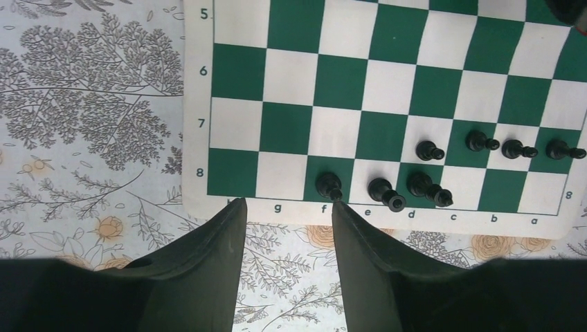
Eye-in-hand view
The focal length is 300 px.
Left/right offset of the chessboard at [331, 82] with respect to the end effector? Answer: 1 inch to the right to line up with the chessboard at [331, 82].
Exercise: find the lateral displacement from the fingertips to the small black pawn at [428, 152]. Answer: Looks like 4 inches to the right.
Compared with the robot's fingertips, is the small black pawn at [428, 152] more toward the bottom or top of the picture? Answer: The small black pawn at [428, 152] is closer to the top edge than the robot's fingertips.
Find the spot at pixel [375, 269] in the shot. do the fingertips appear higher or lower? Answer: The fingertips are higher in the shot.
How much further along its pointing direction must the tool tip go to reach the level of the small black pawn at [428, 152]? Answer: 3 inches forward.
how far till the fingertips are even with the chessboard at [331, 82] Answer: Around 4 inches to go.
